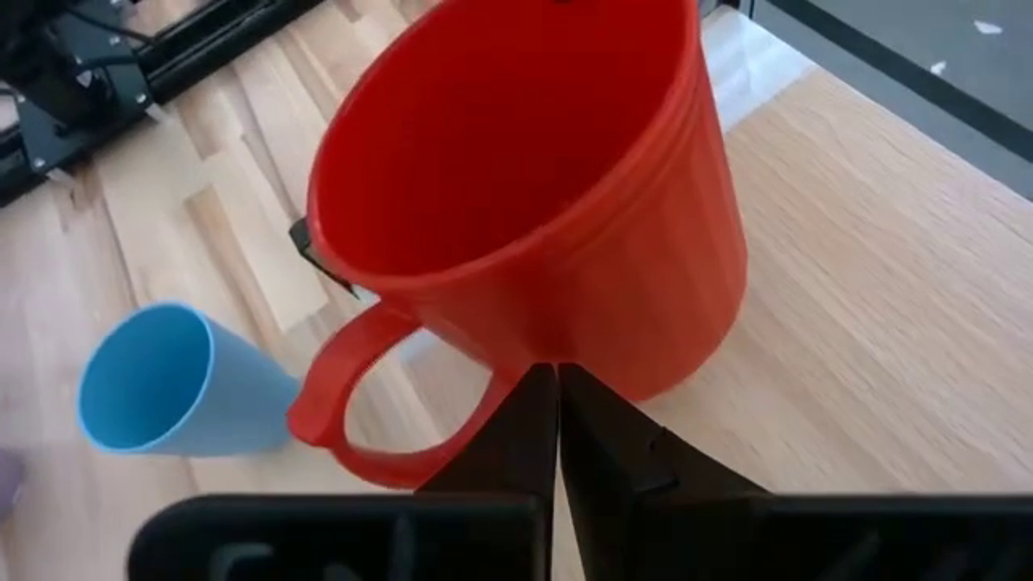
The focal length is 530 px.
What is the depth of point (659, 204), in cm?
8.9
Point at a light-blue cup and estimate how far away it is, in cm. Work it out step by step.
Position in the image: (205, 389)
Endpoints: (185, 455), (192, 309)
Apparent size = sqrt((192 - 185)^2 + (455 - 309)^2) = 146 px
Physical size: about 7.7 cm
Distance = focal length * physical size / apparent size = 530 * 7.7 / 146 = 28.0 cm
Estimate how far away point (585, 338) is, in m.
0.11
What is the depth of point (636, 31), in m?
0.12
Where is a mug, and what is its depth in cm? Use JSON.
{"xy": [568, 259], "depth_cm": 8.9}
